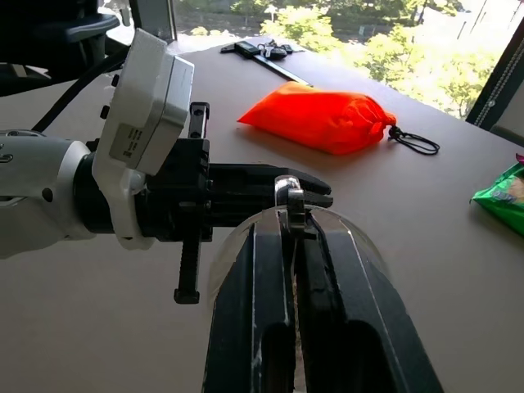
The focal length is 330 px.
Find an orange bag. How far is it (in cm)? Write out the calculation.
Position in the image: (332, 122)
Opposite edges: (252, 107), (383, 130)
Size in the image = √((383 - 252)² + (130 - 107)²) = 133 px
Real size ≈ 18.8 cm
Depth = focal length × real size / size in the image = 330 × 18.8 / 133 = 46.6 cm
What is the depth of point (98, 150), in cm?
14.0
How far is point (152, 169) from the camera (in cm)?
14.9
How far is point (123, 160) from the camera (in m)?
0.143
